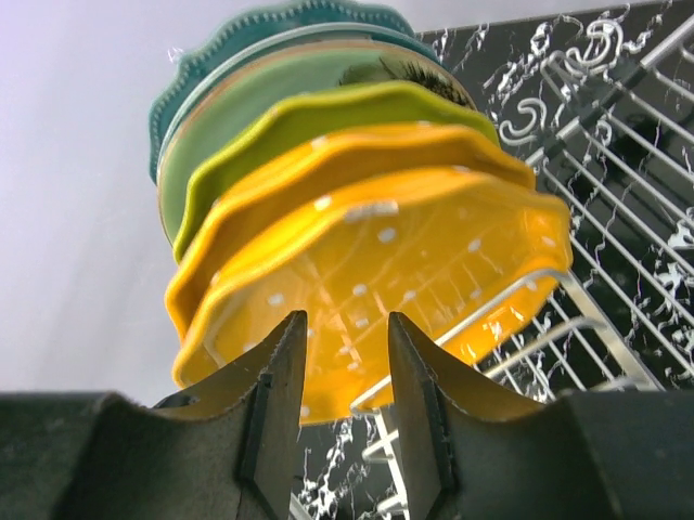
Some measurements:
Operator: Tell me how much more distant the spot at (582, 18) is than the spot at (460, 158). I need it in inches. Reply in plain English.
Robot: That's about 12.3 inches.
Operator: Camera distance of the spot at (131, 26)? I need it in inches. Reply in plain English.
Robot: Looks like 21.4 inches.
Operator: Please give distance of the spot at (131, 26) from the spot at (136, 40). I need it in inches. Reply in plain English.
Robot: The distance is about 0.6 inches.
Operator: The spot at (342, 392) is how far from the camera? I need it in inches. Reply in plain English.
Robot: That's 10.3 inches.
